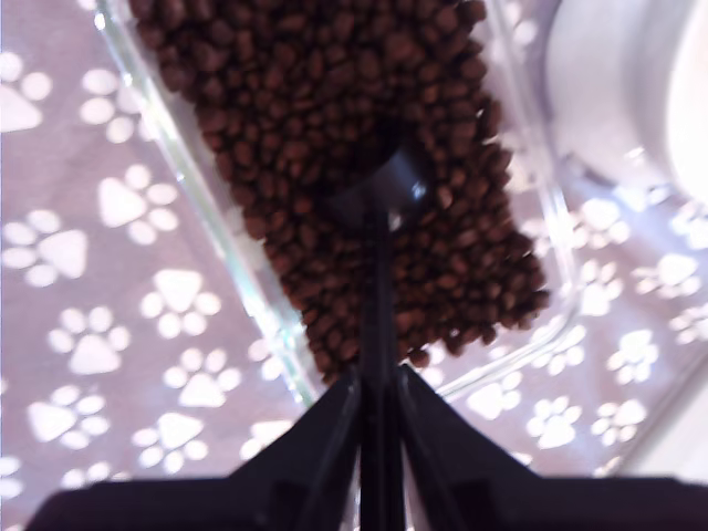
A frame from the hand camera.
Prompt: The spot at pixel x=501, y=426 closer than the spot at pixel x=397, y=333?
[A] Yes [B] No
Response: [B]

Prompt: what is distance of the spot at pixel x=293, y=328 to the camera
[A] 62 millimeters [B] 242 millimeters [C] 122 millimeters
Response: [B]

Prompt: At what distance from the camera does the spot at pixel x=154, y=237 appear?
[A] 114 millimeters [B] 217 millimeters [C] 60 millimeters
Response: [B]

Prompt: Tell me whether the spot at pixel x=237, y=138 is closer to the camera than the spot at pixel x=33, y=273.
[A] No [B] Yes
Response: [B]

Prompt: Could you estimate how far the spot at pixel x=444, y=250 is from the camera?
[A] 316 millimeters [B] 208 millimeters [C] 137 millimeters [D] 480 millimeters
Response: [B]

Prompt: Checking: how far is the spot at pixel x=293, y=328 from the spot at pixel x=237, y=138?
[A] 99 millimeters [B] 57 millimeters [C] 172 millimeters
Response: [A]

